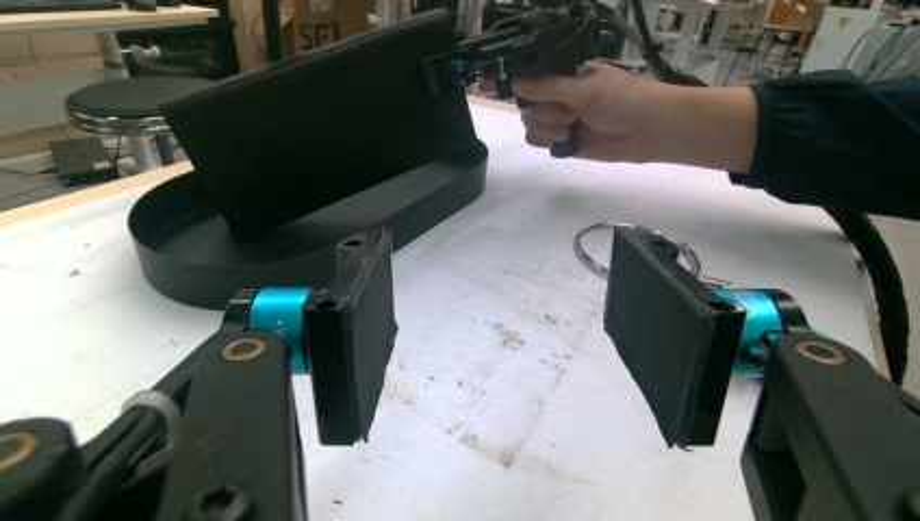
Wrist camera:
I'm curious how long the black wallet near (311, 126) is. 160 mm
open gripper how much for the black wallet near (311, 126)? 94 mm
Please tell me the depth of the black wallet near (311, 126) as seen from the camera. 307 mm
